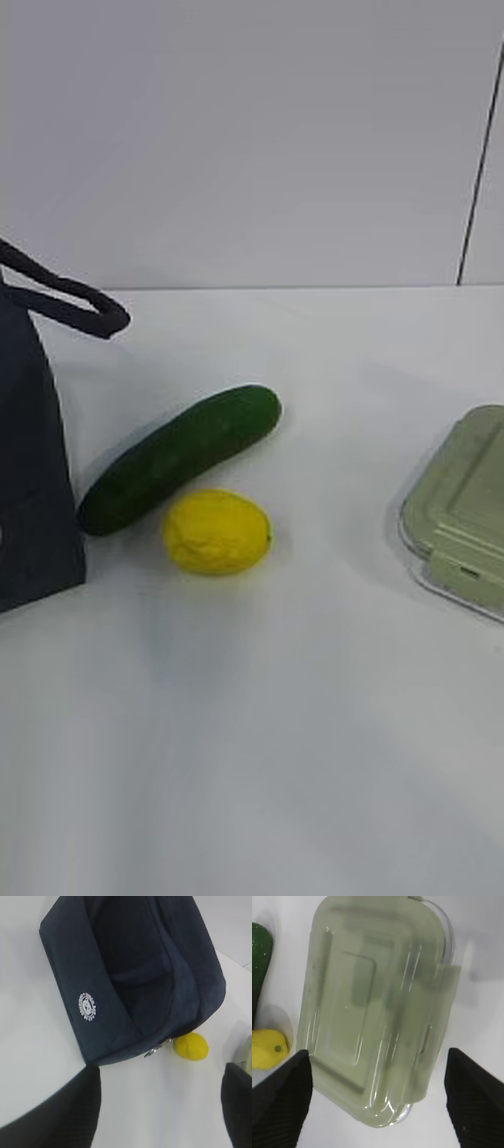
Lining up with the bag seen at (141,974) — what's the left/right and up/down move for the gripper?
left by 0.018 m; up by 0.018 m
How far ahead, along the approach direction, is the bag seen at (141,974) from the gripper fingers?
about 0.145 m
